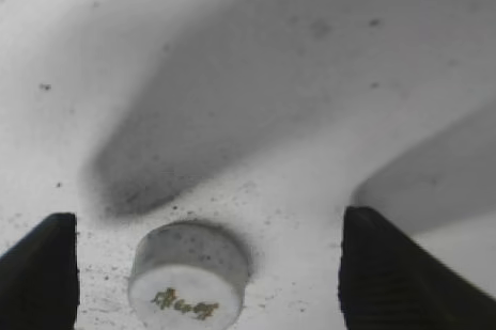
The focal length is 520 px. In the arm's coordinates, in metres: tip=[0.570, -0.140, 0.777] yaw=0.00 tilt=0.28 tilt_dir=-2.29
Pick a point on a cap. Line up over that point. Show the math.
Cap: pixel (189, 278)
Going straight down, the gripper lands at: (212, 247)
Offset right in the picture: about -0.004 m
Offset up in the picture: about -0.007 m
Picture right, in the arm's axes = (cos(yaw), sin(yaw)) = (cos(0.00), sin(0.00)) = (1.000, 0.000)
Picture up, in the arm's axes = (-sin(yaw), cos(yaw)) = (0.000, 1.000)
Move = offset right * picture right + offset up * picture up = -0.004 * (1.000, 0.000) + (-0.007) * (0.000, 1.000) = (-0.004, -0.007) m
New position = tip + move = (0.570, -0.140) + (-0.004, -0.007) = (0.566, -0.147) m
Distance to move = sqrt((-0.004)^2 + (-0.007)^2) = 0.008 m
Lined up to begin with (within 0.02 m)? 0.008 < 0.02, so yes
